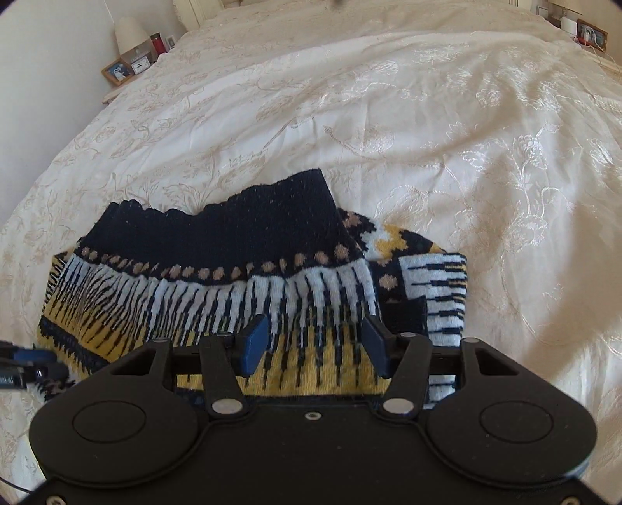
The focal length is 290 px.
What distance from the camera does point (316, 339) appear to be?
0.18m

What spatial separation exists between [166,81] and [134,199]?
0.62m

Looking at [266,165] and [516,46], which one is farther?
[516,46]

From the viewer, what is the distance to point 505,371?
66 mm

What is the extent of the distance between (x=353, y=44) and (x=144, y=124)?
483 mm

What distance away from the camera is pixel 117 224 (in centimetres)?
28.7

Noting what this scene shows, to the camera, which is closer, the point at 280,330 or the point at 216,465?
the point at 216,465

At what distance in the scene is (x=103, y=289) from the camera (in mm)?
245

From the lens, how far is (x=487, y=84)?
358mm

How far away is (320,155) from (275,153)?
58 millimetres

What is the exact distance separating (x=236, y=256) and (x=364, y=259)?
0.350ft

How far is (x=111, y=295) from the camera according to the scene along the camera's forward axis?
0.24 m

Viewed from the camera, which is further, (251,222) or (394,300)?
(251,222)

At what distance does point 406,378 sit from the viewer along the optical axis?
0.07 metres

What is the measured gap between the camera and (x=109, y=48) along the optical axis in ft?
3.78

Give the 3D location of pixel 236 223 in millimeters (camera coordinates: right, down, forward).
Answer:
(-68, -27, 248)

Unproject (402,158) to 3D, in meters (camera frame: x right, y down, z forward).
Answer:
(0.087, -0.095, 0.266)
